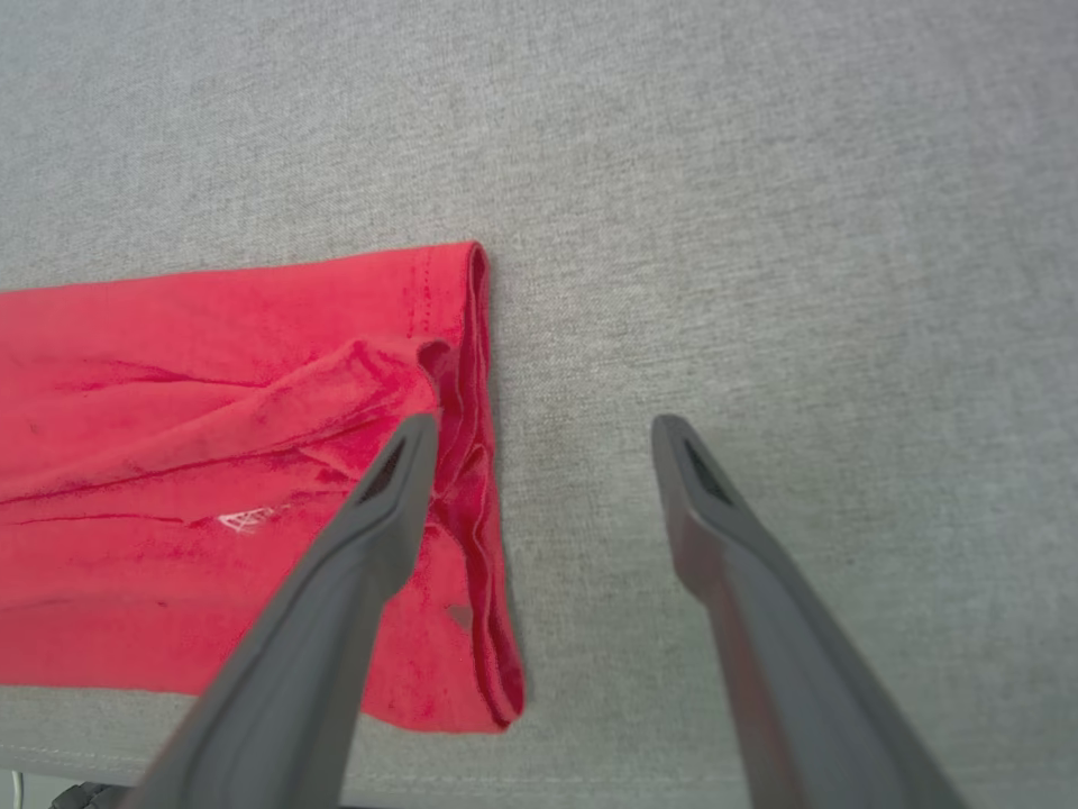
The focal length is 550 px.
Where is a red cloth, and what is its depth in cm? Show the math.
Location: (103, 442)
Endpoints: (137, 280), (173, 690)
Span in pixels = √((173 − 137)² + (690 − 280)²) = 412 px
Real span ≈ 13.4 cm
Distance = focal length × real span / span in pixels = 550 × 13.4 / 412 = 17.9 cm
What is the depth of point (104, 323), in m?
0.183
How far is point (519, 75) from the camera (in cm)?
17.3
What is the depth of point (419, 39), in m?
0.187
